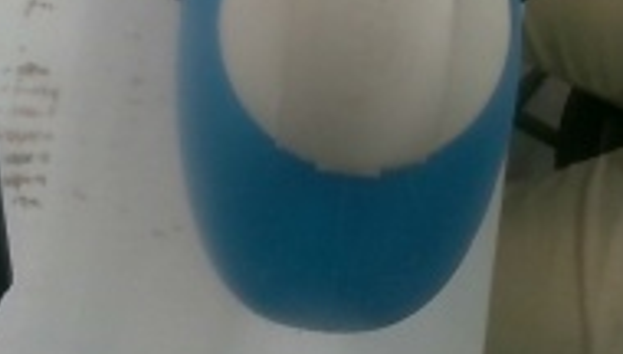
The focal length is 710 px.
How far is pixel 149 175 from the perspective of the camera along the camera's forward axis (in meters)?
0.351

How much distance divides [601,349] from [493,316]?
0.067 m

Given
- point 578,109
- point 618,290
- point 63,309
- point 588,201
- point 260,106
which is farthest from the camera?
point 578,109

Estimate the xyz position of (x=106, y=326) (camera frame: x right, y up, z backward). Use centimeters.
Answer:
(-10.2, -7.3, -35.2)

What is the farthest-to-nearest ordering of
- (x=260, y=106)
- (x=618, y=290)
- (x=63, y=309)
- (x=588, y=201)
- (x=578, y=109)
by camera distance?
(x=578, y=109) → (x=588, y=201) → (x=618, y=290) → (x=63, y=309) → (x=260, y=106)

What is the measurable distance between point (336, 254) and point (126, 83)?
26.5cm

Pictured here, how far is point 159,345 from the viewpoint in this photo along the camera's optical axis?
0.353 m

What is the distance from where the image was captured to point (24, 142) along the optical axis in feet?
1.147

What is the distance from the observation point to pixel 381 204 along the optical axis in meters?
0.106

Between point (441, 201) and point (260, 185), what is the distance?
0.027m

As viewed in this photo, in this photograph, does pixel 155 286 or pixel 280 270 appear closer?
pixel 280 270

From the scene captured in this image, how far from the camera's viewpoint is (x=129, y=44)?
35.0 centimetres

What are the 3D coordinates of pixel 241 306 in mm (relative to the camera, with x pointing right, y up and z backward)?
(-35, -63, -354)

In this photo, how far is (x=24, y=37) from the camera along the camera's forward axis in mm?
349

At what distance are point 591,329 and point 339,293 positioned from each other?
1.320ft

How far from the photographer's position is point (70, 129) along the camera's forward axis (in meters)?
0.350

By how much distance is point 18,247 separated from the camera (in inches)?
13.81

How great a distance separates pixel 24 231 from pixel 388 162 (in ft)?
0.972

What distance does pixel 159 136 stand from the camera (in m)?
0.352

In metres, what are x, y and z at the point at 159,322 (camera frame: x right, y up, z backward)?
(-0.075, -0.071, -0.353)

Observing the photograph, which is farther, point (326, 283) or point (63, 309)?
point (63, 309)

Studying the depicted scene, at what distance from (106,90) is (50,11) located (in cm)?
5.0

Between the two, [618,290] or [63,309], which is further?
[618,290]
